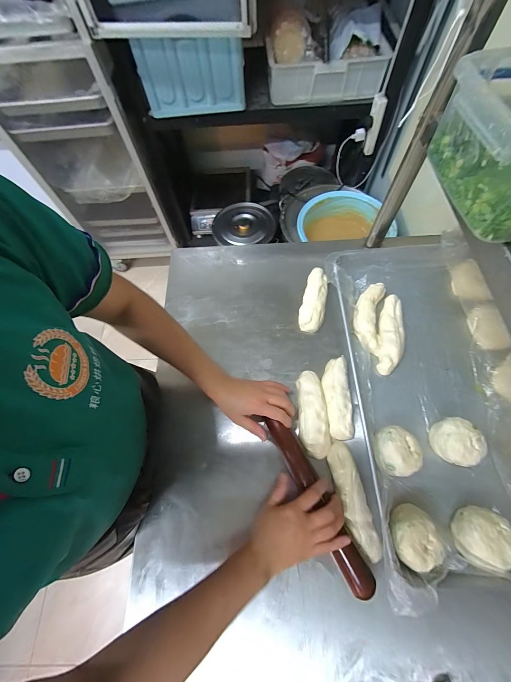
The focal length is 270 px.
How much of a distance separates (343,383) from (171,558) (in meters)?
0.421

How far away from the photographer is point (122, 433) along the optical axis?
0.963 ft

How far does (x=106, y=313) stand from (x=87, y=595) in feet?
4.301

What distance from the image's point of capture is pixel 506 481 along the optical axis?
1.437 ft

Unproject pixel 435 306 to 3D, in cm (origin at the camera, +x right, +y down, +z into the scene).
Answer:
(40.6, -7.9, 61.0)

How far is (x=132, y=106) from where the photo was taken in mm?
1017

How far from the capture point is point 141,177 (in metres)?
1.185

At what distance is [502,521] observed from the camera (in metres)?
0.416

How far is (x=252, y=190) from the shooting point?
1.815m

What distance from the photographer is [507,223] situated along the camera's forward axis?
0.908ft

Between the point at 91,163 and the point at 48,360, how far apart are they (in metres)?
1.418

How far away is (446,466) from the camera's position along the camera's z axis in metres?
0.484

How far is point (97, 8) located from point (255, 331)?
1.081 metres

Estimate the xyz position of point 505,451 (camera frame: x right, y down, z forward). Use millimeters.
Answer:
(423, 186, 463)

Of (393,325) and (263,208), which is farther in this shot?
(263,208)

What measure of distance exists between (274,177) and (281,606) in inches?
74.25

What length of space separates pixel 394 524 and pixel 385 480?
0.064 m

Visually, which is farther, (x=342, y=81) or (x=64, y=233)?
(x=342, y=81)

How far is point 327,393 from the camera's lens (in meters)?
0.516

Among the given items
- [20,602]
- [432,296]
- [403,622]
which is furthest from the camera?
[432,296]

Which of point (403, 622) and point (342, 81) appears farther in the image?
point (342, 81)

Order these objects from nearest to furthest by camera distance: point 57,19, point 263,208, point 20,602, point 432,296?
point 20,602 → point 432,296 → point 57,19 → point 263,208

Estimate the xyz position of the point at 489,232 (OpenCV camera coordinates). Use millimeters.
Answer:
(257, -120, 295)
